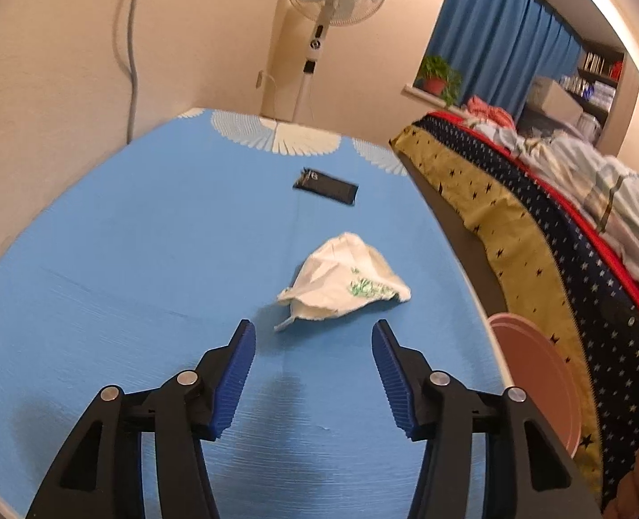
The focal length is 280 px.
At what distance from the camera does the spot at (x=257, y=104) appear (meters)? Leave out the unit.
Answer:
1.223
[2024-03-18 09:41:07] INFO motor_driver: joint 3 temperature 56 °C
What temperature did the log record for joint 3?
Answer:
The log recorded 56 °C for joint 3.
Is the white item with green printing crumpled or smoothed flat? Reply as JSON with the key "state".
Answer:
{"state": "crumpled"}
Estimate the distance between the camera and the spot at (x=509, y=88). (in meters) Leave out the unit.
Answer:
1.648
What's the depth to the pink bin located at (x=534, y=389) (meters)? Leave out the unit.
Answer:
0.317
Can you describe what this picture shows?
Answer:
A two-fingered gripper reaches over a table holding a crumpled white wrapper with green print and a small black item, with a bed, a fan and a bookshelf in the room behind.
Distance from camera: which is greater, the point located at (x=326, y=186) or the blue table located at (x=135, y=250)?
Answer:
point located at (x=326, y=186)
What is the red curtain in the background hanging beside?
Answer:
The curtain is blue, not red; it hangs beside the bookshelf.
